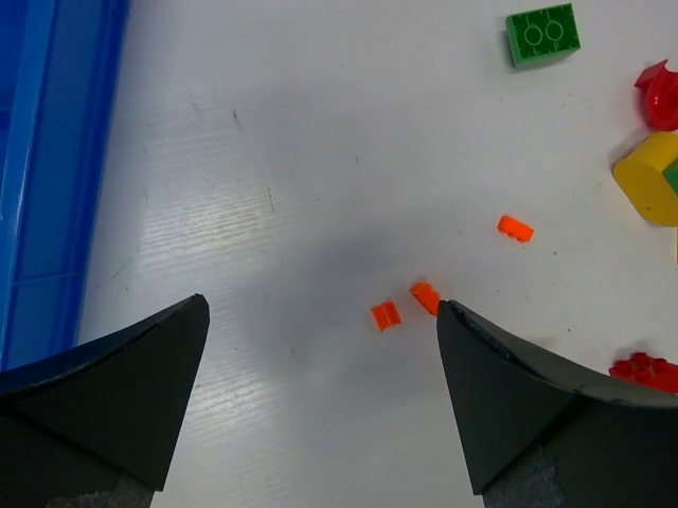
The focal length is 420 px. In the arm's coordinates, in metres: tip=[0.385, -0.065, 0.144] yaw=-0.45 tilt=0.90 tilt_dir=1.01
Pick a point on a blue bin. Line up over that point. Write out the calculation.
Blue bin: at (59, 44)
Where the gripper would land: (303, 283)
Gap right in the picture ≈ -0.120 m
Gap up in the picture ≈ 0.114 m
Picture right, in the arm's axes = (cos(yaw), sin(yaw)) = (cos(-0.45), sin(-0.45)) = (0.900, -0.435)
Picture up, in the arm's axes = (-sin(yaw), cos(yaw)) = (0.435, 0.900)
Move = gap right × picture right + gap up × picture up = -0.120 × (0.900, -0.435) + 0.114 × (0.435, 0.900) = (-0.058, 0.155) m
Target = tip + move = (0.385, -0.065) + (-0.058, 0.155) = (0.327, 0.090) m
Length of the move = √((-0.058)² + 0.155²) = 0.165 m
Lined up before moving (within 0.02 m)? 0.165 ≥ 0.02, so no
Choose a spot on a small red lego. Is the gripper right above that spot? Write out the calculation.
Small red lego: at (653, 373)
Where the gripper would land: (303, 283)
Gap right in the picture ≈ 0.252 m
Gap up in the picture ≈ -0.062 m
Picture right, in the arm's axes = (cos(yaw), sin(yaw)) = (cos(-0.45), sin(-0.45)) = (0.900, -0.435)
Picture up, in the arm's axes = (-sin(yaw), cos(yaw)) = (0.435, 0.900)
Move = gap right × picture right + gap up × picture up = 0.252 × (0.900, -0.435) + (-0.062) × (0.435, 0.900) = (0.200, -0.165) m
Target = tip + move = (0.385, -0.065) + (0.200, -0.165) = (0.585, -0.230) m
Length of the move = √(0.200² + (-0.165)²) = 0.259 m
Lined up (within 0.02 m)? 0.259 ≥ 0.02, so no
